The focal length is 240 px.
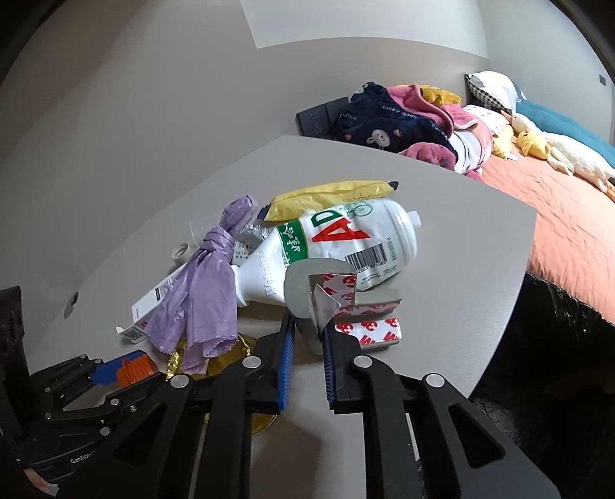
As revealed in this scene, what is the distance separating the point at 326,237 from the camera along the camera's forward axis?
0.160 m

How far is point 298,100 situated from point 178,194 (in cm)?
33.4

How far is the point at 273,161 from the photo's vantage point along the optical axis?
1.263 ft

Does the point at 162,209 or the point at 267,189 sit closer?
the point at 267,189

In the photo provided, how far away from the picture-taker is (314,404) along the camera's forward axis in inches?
4.93

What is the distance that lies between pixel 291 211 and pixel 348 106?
1.365 ft

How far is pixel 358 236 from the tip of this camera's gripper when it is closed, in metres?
0.064

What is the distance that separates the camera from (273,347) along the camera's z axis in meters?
0.088

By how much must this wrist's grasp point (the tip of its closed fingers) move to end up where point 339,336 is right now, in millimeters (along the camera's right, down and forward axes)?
(12, -3, -34)

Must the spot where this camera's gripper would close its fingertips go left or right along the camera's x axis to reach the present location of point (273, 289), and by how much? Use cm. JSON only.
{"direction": "left", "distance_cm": 2.4}

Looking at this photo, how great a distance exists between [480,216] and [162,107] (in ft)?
1.622

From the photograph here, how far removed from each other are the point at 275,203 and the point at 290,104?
13.98 inches

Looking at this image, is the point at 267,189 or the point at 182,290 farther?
the point at 267,189

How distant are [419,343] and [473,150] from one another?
674 millimetres

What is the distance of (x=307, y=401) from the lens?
0.128m

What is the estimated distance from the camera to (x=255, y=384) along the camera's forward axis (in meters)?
0.070

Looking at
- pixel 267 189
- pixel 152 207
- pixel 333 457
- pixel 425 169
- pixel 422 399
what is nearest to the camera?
pixel 422 399

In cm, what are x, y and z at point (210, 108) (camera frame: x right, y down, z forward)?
(-18.3, -28.1, 35.3)

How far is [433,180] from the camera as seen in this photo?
0.243 meters

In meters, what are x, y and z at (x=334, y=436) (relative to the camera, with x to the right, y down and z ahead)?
(0.015, 0.105, 0.108)

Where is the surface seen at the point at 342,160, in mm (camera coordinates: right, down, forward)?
(50, -143, 323)

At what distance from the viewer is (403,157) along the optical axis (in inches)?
11.53

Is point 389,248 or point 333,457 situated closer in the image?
point 333,457

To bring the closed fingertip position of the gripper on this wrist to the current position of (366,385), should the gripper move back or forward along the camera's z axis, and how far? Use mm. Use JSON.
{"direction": "back", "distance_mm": 61}

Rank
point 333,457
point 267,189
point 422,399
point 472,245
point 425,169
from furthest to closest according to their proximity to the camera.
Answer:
point 267,189 > point 425,169 > point 472,245 > point 333,457 > point 422,399

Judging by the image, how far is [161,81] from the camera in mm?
263

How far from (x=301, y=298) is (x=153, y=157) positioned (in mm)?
408
